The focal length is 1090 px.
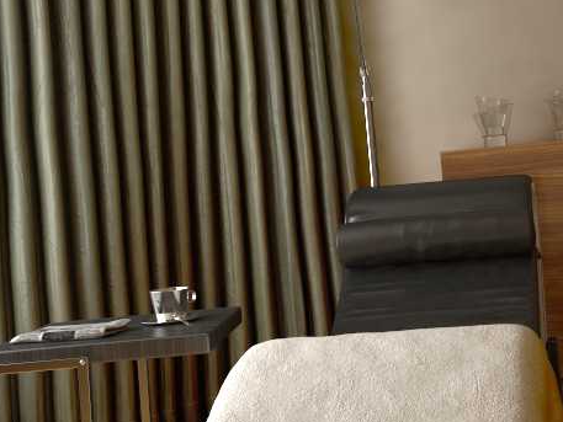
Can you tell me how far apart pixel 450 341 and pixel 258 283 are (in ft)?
6.18

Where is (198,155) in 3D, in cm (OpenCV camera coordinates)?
(-29, -20, 389)

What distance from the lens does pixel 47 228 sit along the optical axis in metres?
3.54

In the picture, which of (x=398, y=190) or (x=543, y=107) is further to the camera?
(x=543, y=107)

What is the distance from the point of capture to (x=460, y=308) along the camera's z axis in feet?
9.78

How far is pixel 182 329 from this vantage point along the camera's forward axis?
2622mm

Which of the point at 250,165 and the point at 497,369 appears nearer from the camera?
the point at 497,369

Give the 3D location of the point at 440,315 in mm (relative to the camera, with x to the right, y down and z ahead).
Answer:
(431, 282, 2977)

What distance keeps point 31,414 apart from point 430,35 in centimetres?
202

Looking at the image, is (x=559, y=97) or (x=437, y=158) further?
(x=437, y=158)

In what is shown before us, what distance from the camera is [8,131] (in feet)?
11.5

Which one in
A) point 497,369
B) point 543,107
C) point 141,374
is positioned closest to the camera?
point 497,369

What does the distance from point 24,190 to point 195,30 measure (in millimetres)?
837

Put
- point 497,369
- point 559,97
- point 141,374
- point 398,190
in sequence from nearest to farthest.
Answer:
1. point 497,369
2. point 141,374
3. point 398,190
4. point 559,97

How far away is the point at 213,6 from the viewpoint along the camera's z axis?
3.91 meters

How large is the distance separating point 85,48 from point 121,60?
4.9 inches

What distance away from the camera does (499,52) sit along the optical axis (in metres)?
4.19

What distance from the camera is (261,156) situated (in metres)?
4.04

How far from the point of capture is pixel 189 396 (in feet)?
12.7

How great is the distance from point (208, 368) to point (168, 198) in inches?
24.1

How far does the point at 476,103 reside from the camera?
3.94m

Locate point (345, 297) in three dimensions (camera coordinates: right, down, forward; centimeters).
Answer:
(18, 24, 314)

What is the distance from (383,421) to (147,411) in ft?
4.06
